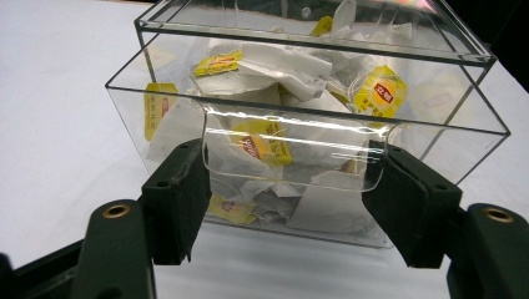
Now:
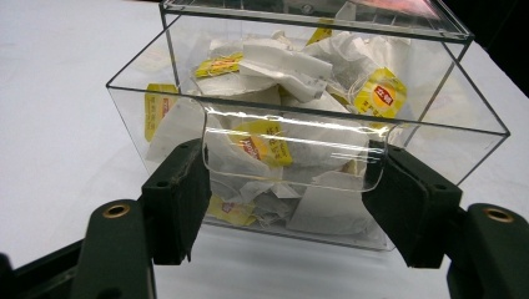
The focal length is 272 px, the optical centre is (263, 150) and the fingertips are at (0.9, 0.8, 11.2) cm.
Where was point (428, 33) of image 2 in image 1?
[444, 55]
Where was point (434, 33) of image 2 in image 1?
[452, 55]
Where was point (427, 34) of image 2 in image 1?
[443, 56]
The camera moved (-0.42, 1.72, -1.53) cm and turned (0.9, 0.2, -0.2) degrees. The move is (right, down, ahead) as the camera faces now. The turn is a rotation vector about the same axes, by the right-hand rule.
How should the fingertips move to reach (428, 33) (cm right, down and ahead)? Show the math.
Match in image 1: (444, 55)
Lens distortion: small
Without the rotation = (444, 55) rotated by (-0.9, -0.2, 0.2) degrees = (442, 61)
Shift in y = 61 − 33 = 28 px
Pixels from centre = 61 − 150 = -89 px
Depth = (focal length × move down − pixels from centre × move ahead) / shift = (272 × 1.72 − (-89) × (-1.53)) / 28 = (467.84 − 136.17) / 28 = 331.67 / 28 = 11.8 cm
Right of the camera = (x − centre x) × depth / focal length = (428 − 263) × 11.8 / 272 = 7.2 cm
Down from the camera = (y − centre y) × depth / focal length = (33 − 150) × 11.8 / 272 = -5.1 cm
From the fingertips = (right, down, depth) − fingertips = (7.2, -5.1, 11.8) − (0.9, 0.8, 11.2) = (6.3, -5.9, 0.6) cm
Between the fingers? no
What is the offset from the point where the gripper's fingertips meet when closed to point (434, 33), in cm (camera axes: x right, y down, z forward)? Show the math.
Match in image 1: (452, 55)
Lens distortion: small
Without the rotation = (452, 55) rotated by (-0.9, -0.2, 0.2) degrees = (450, 61)
Shift in y = 61 − 33 = 28 px
Pixels from centre = 61 − 150 = -89 px
Depth = (focal length × move down − pixels from centre × move ahead) / shift = (272 × 1.72 − (-89) × (-1.53)) / 28 = (467.84 − 136.17) / 28 = 331.67 / 28 = 11.8 cm
Right of the camera = (x − centre x) × depth / focal length = (434 − 263) × 11.8 / 272 = 7.4 cm
Down from the camera = (y − centre y) × depth / focal length = (33 − 150) × 11.8 / 272 = -5.1 cm
From the fingertips = (right, down, depth) − fingertips = (7.4, -5.1, 11.8) − (0.9, 0.8, 11.2) = (6.5, -5.9, 0.6) cm
Between the fingers? no
